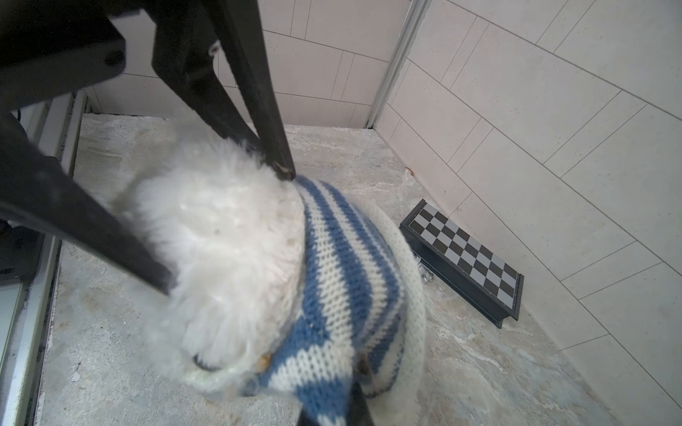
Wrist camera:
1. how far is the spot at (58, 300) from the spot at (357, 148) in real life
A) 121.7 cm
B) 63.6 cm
B)
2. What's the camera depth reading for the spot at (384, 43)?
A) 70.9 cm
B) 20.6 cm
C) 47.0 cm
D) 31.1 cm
A)
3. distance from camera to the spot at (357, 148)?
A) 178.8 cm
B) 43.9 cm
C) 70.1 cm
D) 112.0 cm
C)
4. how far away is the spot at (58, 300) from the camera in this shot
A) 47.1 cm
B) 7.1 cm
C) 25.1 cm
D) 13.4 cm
C)
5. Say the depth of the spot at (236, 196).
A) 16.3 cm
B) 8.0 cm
B)
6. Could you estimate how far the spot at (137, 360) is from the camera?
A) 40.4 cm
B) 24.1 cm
B)
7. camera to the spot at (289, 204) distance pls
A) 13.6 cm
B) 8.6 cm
B)
